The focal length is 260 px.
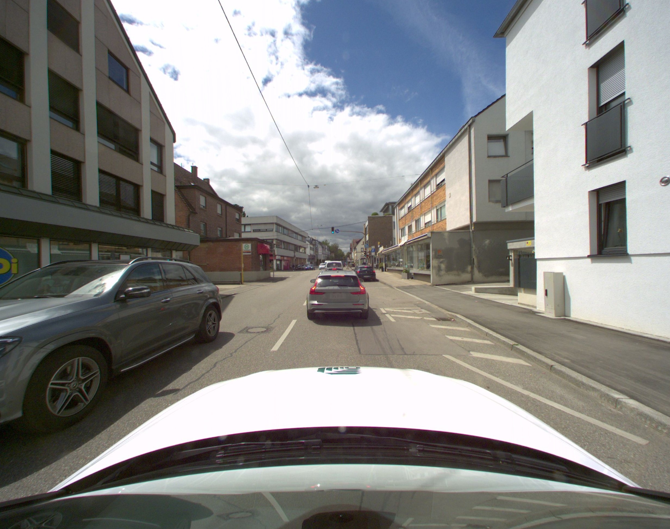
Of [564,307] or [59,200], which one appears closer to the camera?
[564,307]

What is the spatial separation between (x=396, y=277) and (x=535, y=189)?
17.8 metres

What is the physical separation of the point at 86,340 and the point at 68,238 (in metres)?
10.4

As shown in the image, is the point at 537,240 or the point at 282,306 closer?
the point at 537,240

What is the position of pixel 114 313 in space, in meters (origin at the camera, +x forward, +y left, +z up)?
(3.22, 2.70, -0.59)

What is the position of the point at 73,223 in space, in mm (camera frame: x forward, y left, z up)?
(9796, 9694, 1518)

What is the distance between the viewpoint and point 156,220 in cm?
1639

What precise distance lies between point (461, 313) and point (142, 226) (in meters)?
14.8

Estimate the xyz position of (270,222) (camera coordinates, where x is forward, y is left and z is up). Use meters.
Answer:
(59.40, 14.57, 9.35)

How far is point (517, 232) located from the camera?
1657cm

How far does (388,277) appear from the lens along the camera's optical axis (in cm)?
2566

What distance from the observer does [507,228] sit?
1664 cm

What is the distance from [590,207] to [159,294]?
31.0 ft

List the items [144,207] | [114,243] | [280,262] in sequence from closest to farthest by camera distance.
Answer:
[114,243], [144,207], [280,262]

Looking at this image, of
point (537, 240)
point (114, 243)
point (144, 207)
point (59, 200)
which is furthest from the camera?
point (144, 207)

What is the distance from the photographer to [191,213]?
87.7ft

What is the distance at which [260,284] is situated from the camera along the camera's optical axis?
22410 millimetres

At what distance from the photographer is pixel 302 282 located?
2375cm

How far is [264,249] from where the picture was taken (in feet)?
88.4

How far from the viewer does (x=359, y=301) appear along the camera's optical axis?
24.1 feet

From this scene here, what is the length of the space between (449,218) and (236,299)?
1627 centimetres

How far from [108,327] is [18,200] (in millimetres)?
9077

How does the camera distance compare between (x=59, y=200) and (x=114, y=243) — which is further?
(x=114, y=243)
